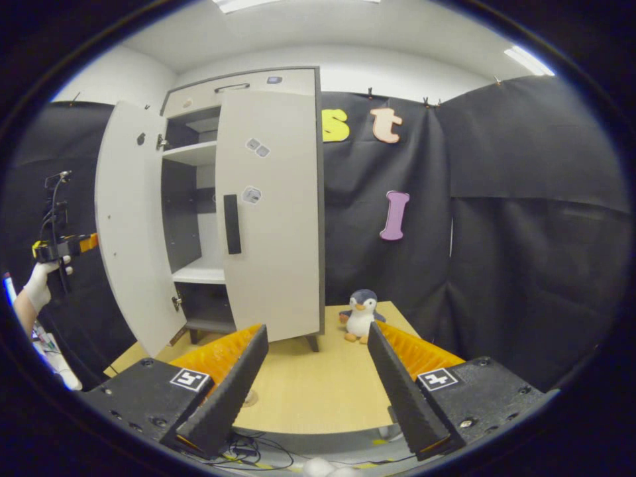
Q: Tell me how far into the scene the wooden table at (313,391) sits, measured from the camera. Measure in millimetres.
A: approx. 523 mm
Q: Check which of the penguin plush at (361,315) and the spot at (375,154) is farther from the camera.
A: the spot at (375,154)
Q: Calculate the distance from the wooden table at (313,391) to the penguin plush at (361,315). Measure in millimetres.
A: approx. 395 mm
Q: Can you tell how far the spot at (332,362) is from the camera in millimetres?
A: approx. 679 mm
